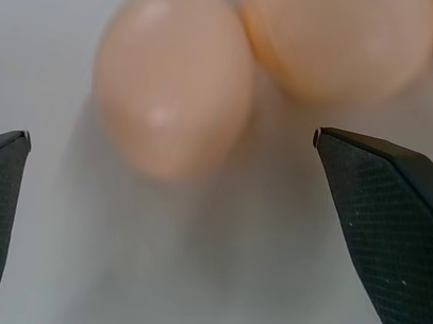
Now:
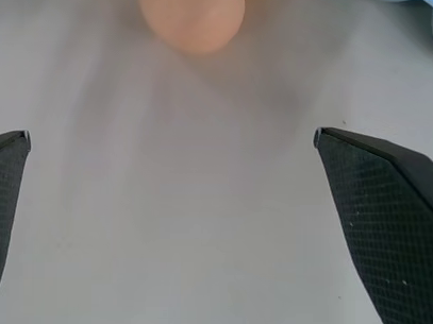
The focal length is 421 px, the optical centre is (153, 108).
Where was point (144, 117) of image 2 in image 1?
hidden
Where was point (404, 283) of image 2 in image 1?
on the gripper
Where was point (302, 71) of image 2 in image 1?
out of view
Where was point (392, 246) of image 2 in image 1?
on the gripper
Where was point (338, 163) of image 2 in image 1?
on the gripper
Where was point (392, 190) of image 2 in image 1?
on the gripper
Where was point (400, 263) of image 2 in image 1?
on the gripper
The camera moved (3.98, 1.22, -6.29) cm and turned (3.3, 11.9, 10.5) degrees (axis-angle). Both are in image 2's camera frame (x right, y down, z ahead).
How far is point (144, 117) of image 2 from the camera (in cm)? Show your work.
Same point in image 1: hidden, so can't triangulate
Depth by eye ≈ 17.4 cm
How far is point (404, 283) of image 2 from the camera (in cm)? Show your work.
Same point in image 1: it moves with the camera, so can't triangulate
Depth by eye ≈ 6.8 cm
